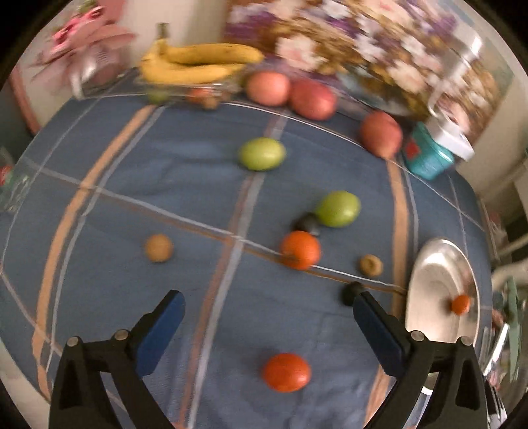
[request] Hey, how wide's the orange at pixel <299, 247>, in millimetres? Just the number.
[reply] 38
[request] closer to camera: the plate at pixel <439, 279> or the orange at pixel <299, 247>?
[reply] orange
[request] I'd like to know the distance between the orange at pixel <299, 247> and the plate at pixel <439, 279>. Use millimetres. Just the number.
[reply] 256
